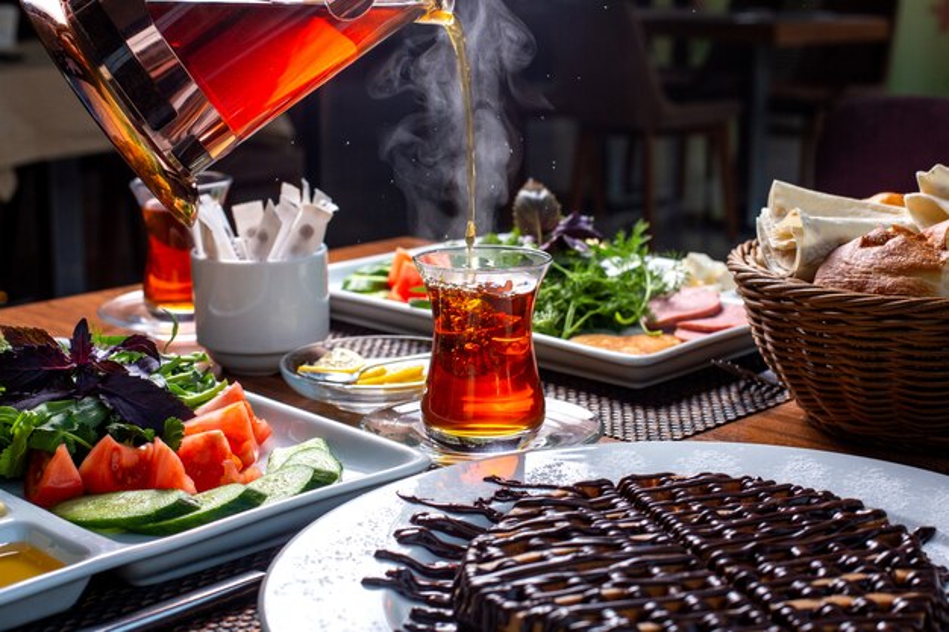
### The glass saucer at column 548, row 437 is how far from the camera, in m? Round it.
Depth: 0.95 meters.

